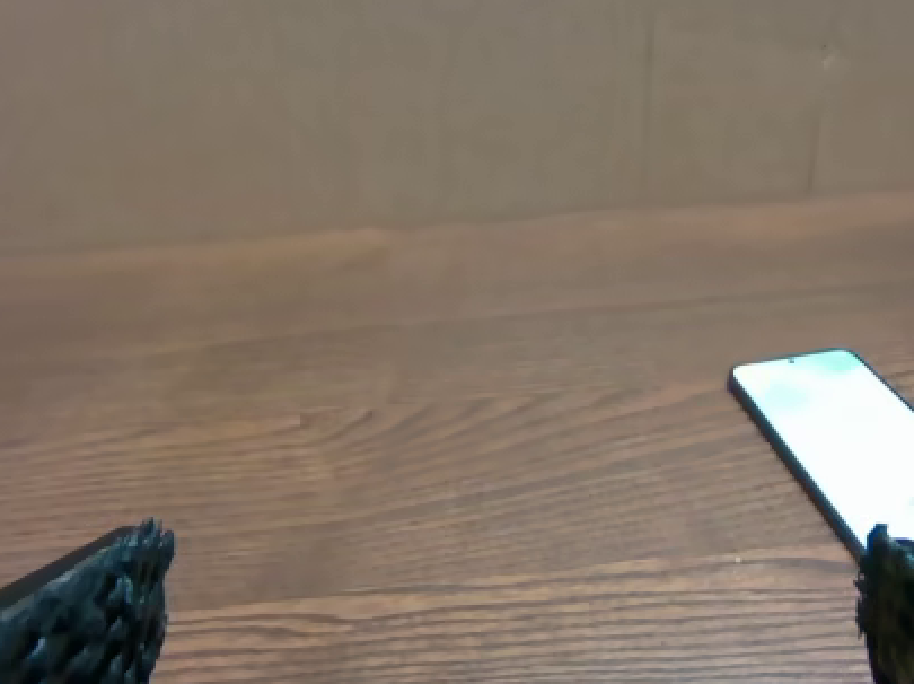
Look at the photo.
Q1. For the phone, what's the left/right correction for the gripper? [inches]
A1. 6 right

Q2. Depth reading at the phone? [inches]
A2. 13

